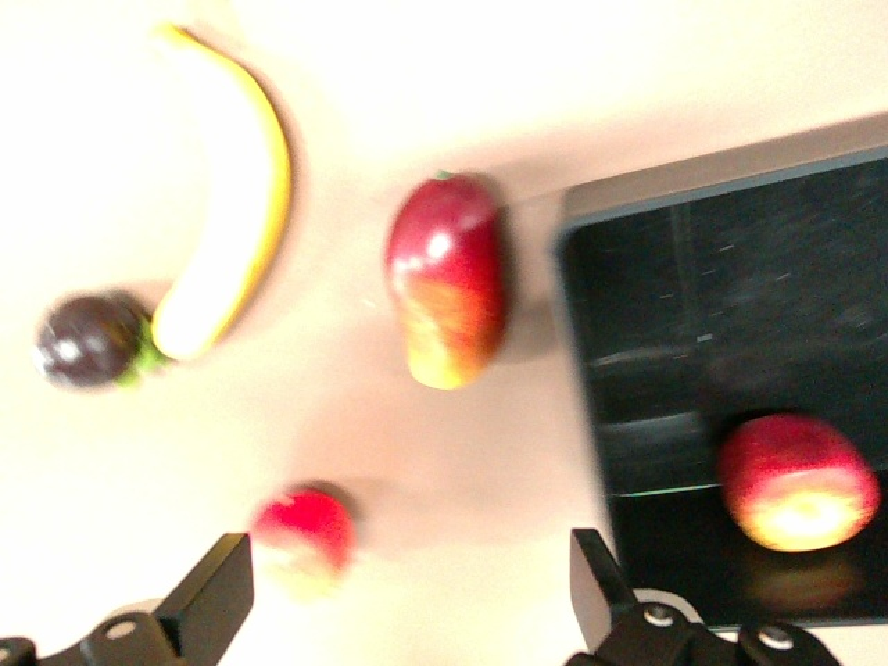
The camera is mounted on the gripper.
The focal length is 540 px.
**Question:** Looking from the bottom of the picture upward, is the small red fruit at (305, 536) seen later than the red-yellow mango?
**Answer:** No

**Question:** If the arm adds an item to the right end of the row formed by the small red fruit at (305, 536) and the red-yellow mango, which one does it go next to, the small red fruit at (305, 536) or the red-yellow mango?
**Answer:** The red-yellow mango

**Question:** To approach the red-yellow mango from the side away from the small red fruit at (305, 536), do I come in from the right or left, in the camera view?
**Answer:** Right

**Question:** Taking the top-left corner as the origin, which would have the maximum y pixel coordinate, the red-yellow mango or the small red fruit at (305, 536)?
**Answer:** The small red fruit

